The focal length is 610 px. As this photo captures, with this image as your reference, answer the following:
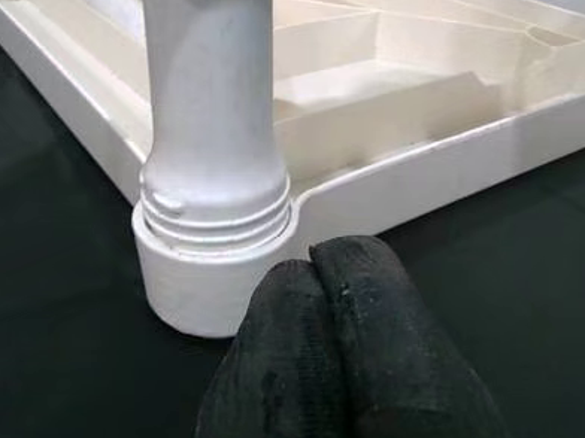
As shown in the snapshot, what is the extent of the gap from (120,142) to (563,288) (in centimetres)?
19.6

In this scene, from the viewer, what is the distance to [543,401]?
0.207 meters

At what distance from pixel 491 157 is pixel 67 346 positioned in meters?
0.208

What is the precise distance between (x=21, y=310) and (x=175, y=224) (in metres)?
0.075

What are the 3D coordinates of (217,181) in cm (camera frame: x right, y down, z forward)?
(-2.5, -1.2, 19.8)

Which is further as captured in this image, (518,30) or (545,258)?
(518,30)

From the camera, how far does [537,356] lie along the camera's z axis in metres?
0.223

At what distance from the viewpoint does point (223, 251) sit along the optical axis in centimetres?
20.4

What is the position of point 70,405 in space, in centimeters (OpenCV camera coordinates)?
(-7.1, 6.0, 19.5)

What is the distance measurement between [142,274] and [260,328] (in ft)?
0.601

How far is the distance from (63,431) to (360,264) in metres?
0.148

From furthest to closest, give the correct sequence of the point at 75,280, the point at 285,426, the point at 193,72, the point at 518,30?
the point at 518,30 → the point at 75,280 → the point at 193,72 → the point at 285,426

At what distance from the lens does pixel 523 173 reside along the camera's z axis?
1.080 feet

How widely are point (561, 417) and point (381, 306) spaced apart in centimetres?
16.3

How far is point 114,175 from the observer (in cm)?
28.5

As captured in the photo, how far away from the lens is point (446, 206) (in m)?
0.297

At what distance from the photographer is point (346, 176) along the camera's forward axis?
0.235 m

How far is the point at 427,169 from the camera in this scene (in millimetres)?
267

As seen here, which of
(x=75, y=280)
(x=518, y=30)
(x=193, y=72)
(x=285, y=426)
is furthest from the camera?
(x=518, y=30)

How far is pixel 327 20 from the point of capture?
0.417 metres

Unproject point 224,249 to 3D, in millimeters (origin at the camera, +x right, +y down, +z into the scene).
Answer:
(-23, 10, 204)

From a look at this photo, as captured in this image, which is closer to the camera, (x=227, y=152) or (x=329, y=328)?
(x=329, y=328)

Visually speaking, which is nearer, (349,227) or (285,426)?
(285,426)
